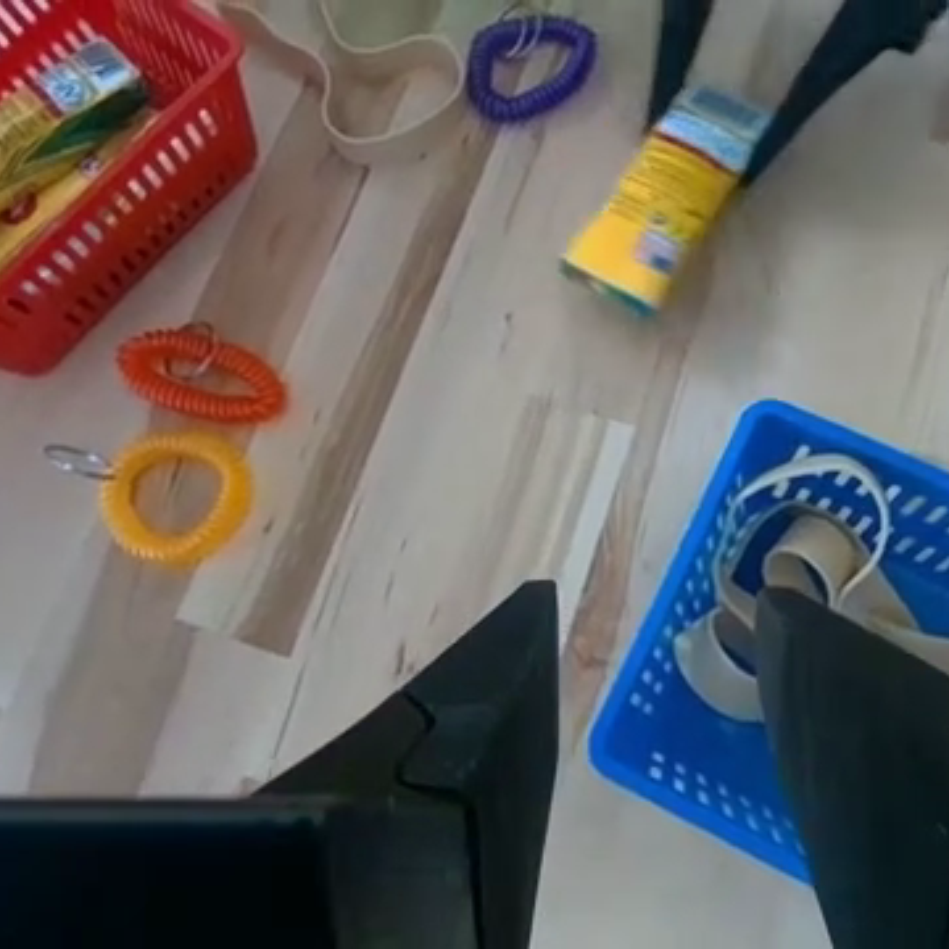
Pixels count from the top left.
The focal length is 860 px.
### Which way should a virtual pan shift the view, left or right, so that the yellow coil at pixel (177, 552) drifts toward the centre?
left

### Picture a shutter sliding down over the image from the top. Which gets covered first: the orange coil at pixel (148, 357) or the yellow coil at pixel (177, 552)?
the orange coil

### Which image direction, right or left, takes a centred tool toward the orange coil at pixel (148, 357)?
left

